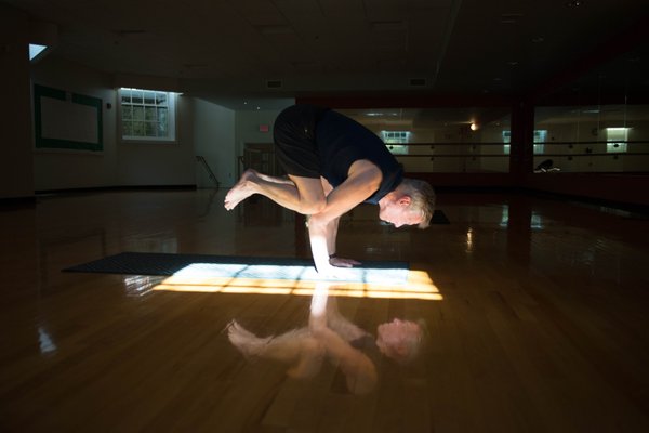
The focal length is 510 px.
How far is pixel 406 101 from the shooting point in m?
14.2

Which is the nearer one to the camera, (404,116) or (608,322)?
(608,322)

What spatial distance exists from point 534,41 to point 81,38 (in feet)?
27.3

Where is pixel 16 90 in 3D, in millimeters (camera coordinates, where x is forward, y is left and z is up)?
(8031, 4848, 1985)

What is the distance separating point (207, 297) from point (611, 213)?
21.9ft

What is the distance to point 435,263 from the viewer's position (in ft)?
10.5

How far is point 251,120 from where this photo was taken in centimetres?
1734

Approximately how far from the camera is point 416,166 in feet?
48.5

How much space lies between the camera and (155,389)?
1285 mm

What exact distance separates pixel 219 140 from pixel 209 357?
16.2m

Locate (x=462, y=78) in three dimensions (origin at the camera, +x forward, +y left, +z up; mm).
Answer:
(11500, -3111, 3111)

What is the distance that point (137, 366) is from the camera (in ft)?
4.72

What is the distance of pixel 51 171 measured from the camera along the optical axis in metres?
11.5

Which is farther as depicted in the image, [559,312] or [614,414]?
[559,312]

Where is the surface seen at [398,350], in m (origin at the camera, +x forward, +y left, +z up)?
(1.59, -0.23, -0.42)

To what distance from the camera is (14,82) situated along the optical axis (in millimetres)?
7984

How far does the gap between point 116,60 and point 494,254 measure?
35.8 ft

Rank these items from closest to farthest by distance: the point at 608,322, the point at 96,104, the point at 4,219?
the point at 608,322 → the point at 4,219 → the point at 96,104

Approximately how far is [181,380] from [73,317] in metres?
0.81

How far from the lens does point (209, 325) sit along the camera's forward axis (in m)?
1.84

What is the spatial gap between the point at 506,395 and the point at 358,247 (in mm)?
2588

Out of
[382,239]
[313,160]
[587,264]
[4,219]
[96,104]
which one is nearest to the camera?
[313,160]

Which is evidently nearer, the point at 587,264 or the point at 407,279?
the point at 407,279
